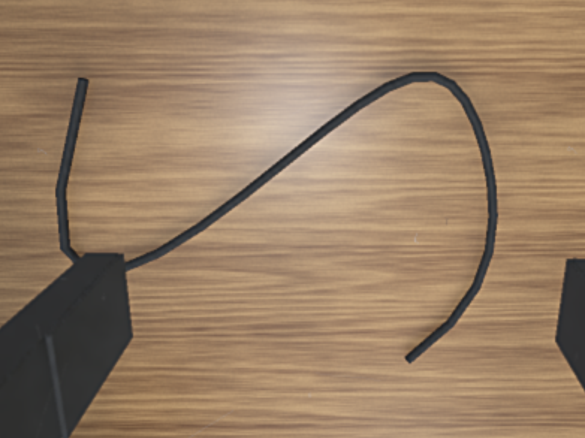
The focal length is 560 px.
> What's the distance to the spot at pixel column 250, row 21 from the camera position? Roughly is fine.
6 in
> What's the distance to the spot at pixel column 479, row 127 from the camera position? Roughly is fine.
6 in
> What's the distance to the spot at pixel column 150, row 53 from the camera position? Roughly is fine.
7 in
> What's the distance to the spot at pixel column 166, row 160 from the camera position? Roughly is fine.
7 in
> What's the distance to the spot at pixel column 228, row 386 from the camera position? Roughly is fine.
8 in
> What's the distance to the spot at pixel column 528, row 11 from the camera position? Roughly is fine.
6 in
